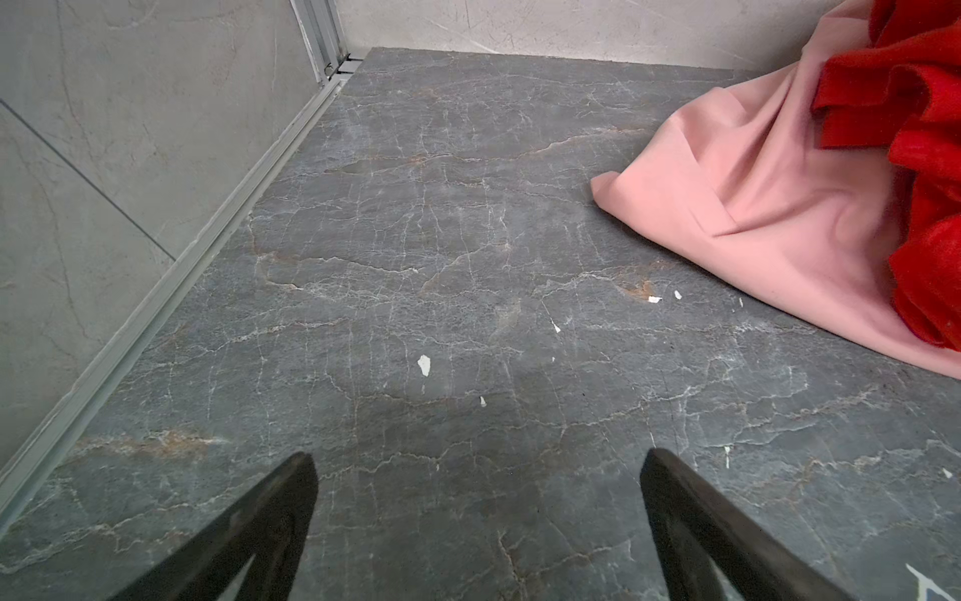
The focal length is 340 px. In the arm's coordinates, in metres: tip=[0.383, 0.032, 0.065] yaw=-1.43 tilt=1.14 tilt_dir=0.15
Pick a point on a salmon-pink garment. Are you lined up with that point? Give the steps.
Salmon-pink garment: pixel (802, 234)
Where the gripper would land, going straight down: (482, 508)
Gap right in the picture ≈ 0.169 m
Gap up in the picture ≈ 0.106 m
Picture right, in the arm's axes = (cos(yaw), sin(yaw)) = (cos(-1.43), sin(-1.43)) = (0.140, -0.990)
Picture up, in the arm's axes = (-sin(yaw), cos(yaw)) = (0.990, 0.140)
Move = gap right × picture right + gap up × picture up = 0.169 × (0.140, -0.990) + 0.106 × (0.990, 0.140) = (0.129, -0.152) m
Target = tip + move = (0.383, 0.032) + (0.129, -0.152) = (0.512, -0.120) m
Length of the move = √(0.129² + (-0.152)²) = 0.199 m
Lined up (within 0.02 m)? 0.199 ≥ 0.02, so no
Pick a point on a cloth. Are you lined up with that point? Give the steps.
Cloth: pixel (872, 80)
Where the gripper would land, going straight down: (482, 508)
Gap right in the picture ≈ 0.209 m
Gap up in the picture ≈ 0.166 m
Picture right, in the arm's axes = (cos(yaw), sin(yaw)) = (cos(-1.43), sin(-1.43)) = (0.140, -0.990)
Picture up, in the arm's axes = (-sin(yaw), cos(yaw)) = (0.990, 0.140)
Move = gap right × picture right + gap up × picture up = 0.209 × (0.140, -0.990) + 0.166 × (0.990, 0.140) = (0.194, -0.184) m
Target = tip + move = (0.383, 0.032) + (0.194, -0.184) = (0.577, -0.152) m
Length of the move = √(0.194² + (-0.184)²) = 0.267 m
Lined up (within 0.02 m)? 0.267 ≥ 0.02, so no
